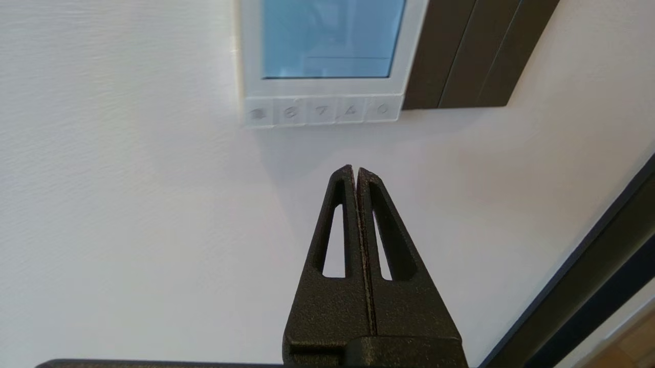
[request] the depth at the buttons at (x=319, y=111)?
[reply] Around 171 mm
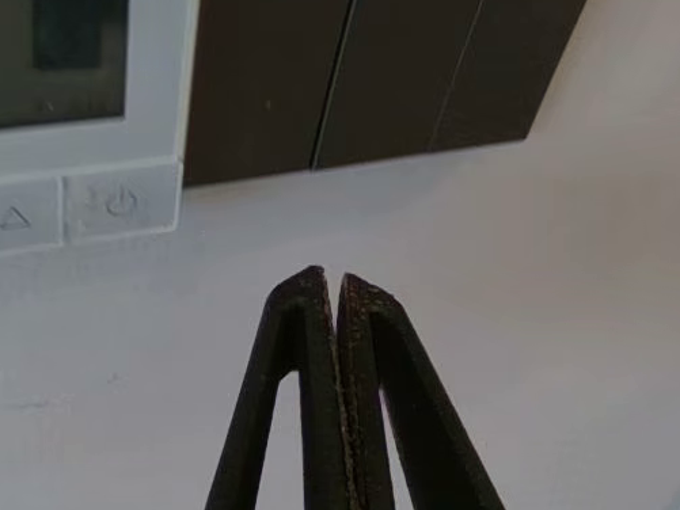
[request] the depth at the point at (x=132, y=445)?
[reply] Around 221 mm
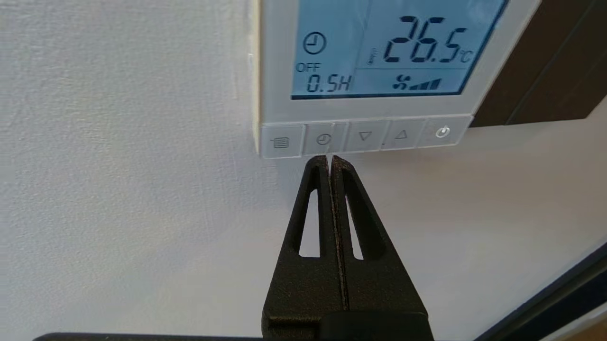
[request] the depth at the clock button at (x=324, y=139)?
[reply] Around 112 mm
